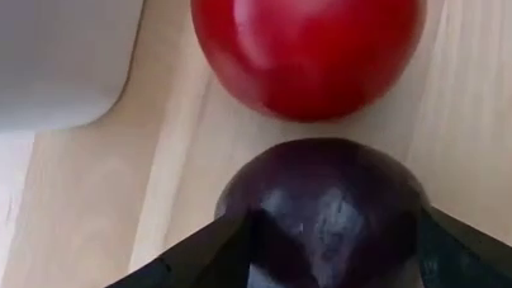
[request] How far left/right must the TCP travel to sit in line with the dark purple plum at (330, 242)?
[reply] The off-center distance of the dark purple plum at (330, 242) from the gripper centerline is 0.003m to the left.
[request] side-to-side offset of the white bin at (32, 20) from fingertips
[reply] The lateral offset of the white bin at (32, 20) from the gripper fingertips is 0.072m to the left.
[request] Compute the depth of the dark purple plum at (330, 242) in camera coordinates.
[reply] The dark purple plum at (330, 242) appears at a camera distance of 0.103m.
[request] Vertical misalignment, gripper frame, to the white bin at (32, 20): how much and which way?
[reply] The TCP, moving up or down in the tool frame to center on the white bin at (32, 20), needs to go 0.052m up.
